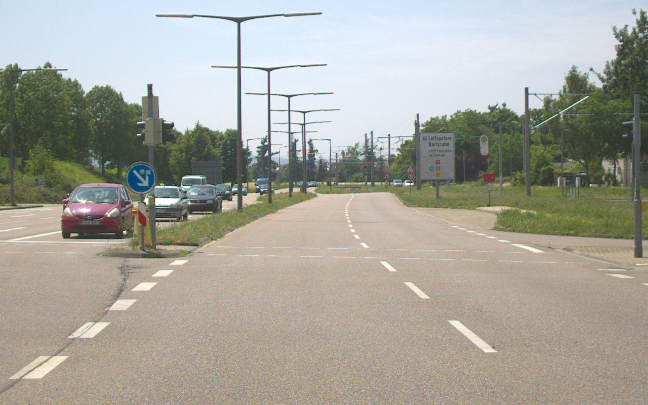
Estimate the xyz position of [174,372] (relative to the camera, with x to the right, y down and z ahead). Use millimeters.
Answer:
(-1210, 1359, 11320)

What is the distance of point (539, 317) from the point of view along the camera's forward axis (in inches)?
640

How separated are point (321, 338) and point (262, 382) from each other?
3087 millimetres

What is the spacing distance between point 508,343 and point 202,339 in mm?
2968

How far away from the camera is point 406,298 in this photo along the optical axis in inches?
734

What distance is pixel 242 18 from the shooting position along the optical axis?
2459 inches

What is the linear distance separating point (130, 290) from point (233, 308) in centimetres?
325

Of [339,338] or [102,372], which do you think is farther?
[339,338]

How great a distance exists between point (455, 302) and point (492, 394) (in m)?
7.93

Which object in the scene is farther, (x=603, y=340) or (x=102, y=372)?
(x=603, y=340)

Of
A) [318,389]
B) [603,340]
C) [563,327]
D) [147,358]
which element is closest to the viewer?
[318,389]

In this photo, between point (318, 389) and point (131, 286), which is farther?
point (131, 286)

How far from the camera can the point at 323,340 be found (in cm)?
1370

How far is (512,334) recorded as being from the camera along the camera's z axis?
14140 mm

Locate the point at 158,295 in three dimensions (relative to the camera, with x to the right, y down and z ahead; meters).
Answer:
(-2.23, 1.24, 18.97)

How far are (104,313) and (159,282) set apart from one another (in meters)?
4.80

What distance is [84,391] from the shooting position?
404 inches

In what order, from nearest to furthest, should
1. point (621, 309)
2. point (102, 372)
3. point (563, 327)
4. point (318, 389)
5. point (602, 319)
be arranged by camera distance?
point (318, 389)
point (102, 372)
point (563, 327)
point (602, 319)
point (621, 309)

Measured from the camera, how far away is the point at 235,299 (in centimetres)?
1827

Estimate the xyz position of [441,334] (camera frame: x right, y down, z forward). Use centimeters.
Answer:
(120, 134, 1432)

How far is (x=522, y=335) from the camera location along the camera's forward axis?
14259mm

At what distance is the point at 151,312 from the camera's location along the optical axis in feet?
54.2

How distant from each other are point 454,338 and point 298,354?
6.45ft
